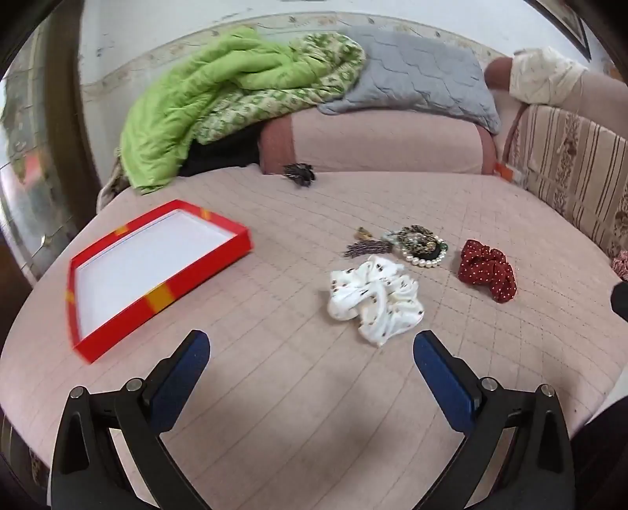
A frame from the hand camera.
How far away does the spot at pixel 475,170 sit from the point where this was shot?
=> approx. 64.0 centimetres
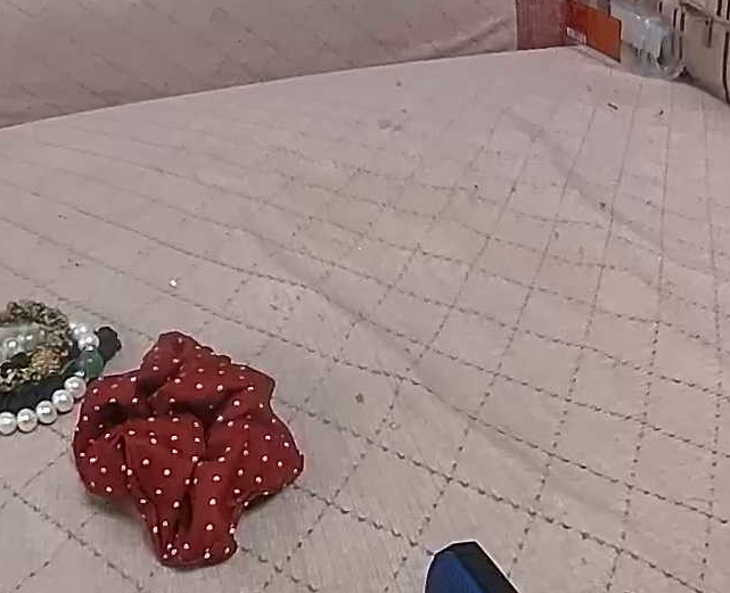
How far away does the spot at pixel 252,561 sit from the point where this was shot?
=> approx. 21.9 centimetres
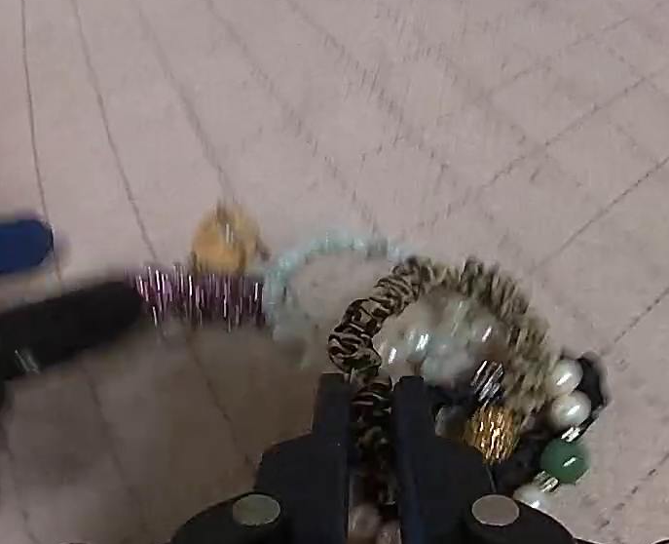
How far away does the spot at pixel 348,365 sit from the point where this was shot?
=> approx. 14.6 centimetres
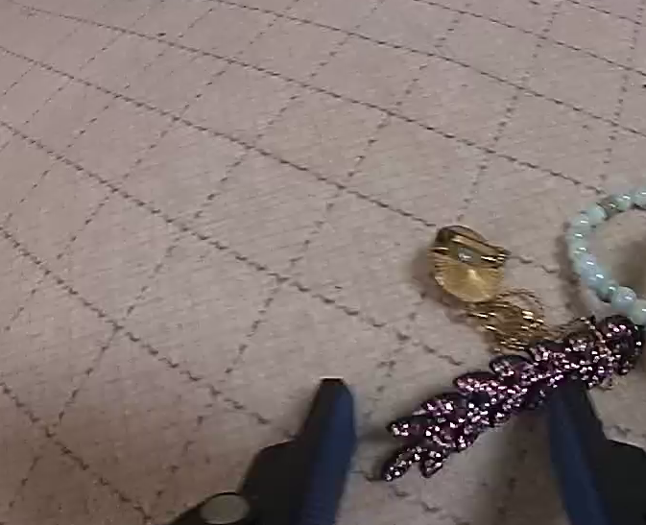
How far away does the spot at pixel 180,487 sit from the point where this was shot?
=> approx. 12.2 centimetres
